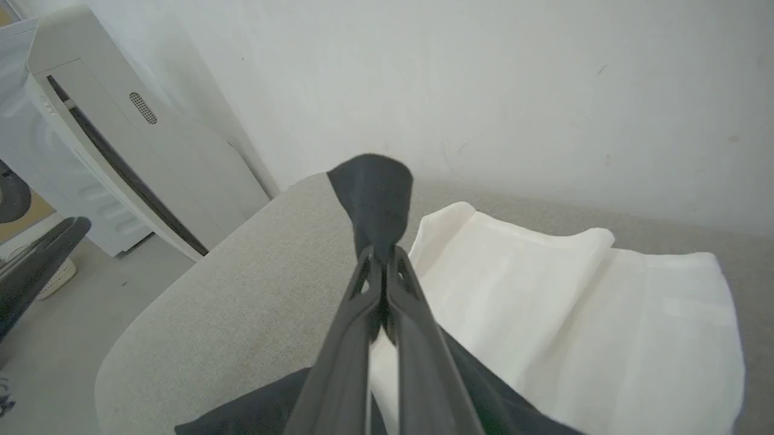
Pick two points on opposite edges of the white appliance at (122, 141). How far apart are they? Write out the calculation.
True size ~ 23.1 cm
Opposite edges: (93, 172), (161, 102)
Size in pixels = sqrt((161 - 93)**2 + (172 - 102)**2) = 98 px
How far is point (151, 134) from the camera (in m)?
0.737
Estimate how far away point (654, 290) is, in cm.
24.5
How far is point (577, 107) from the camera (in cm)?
40.8
